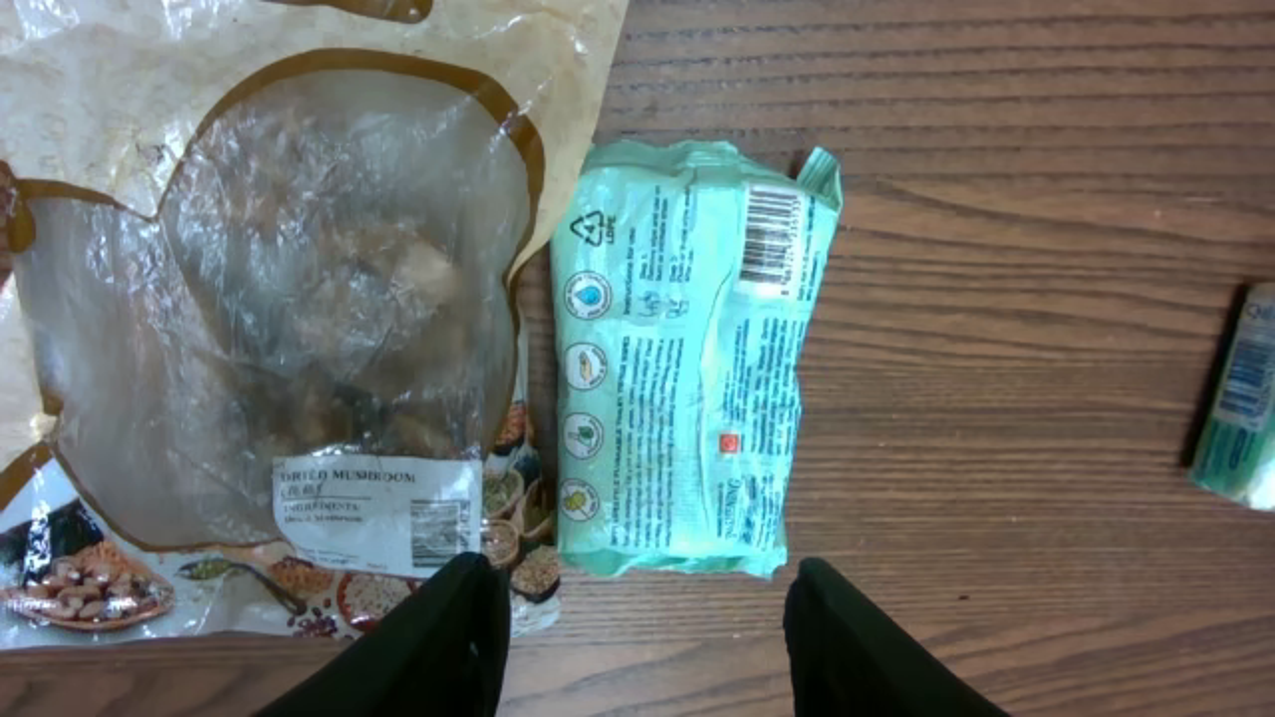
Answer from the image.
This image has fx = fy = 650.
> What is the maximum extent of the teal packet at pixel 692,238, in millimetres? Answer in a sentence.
The span of the teal packet at pixel 692,238 along its longest direction is 123 millimetres.
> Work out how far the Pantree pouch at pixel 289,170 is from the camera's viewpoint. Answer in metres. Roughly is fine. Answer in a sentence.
From where the picture was taken, the Pantree pouch at pixel 289,170 is about 0.14 metres away.
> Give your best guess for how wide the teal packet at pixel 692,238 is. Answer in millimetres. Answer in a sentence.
A gripper closing on the teal packet at pixel 692,238 needs an opening of about 63 millimetres.
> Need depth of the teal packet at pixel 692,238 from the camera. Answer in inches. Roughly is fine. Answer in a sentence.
From where the picture was taken, the teal packet at pixel 692,238 is about 7 inches away.
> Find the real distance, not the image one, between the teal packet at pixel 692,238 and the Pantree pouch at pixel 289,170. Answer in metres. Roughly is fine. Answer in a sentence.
The teal packet at pixel 692,238 and the Pantree pouch at pixel 289,170 are 0.09 metres apart.
